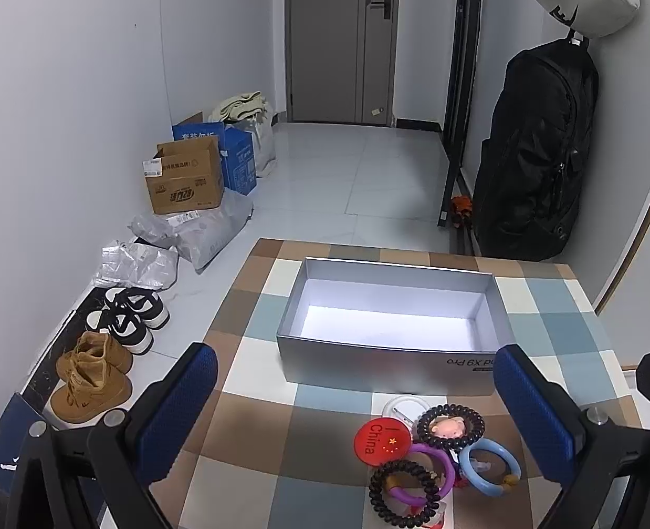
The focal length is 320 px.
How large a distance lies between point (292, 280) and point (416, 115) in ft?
7.67

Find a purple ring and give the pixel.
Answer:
(449, 472)

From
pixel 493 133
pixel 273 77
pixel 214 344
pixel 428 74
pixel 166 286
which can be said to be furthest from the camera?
pixel 273 77

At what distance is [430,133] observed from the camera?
2.25m

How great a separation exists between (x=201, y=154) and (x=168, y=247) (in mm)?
344

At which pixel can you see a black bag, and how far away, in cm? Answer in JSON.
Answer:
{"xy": [537, 161], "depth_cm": 43.0}

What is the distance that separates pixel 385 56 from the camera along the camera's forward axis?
6.582 ft

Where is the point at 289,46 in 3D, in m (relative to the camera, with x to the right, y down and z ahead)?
(-0.309, -1.666, 2.072)

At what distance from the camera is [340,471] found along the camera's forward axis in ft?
0.66

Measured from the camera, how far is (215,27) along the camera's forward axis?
126.2 centimetres

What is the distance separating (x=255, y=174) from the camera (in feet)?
4.89

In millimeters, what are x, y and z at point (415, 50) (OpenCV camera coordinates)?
(630, -1567, 1925)

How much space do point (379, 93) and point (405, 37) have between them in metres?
0.50

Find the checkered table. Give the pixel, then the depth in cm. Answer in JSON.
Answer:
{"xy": [250, 519], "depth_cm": 17.0}

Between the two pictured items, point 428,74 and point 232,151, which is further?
point 428,74

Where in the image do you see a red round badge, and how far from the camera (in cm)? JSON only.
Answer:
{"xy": [383, 439], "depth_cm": 21.2}

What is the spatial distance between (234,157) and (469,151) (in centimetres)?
105.2

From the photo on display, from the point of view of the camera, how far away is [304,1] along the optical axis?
1824mm

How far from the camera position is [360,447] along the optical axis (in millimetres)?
213

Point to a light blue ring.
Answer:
[489, 467]

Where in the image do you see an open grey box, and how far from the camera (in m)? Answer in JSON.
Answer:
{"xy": [391, 319], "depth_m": 0.318}

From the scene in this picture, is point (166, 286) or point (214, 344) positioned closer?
point (214, 344)

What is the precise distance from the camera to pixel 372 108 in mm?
2292
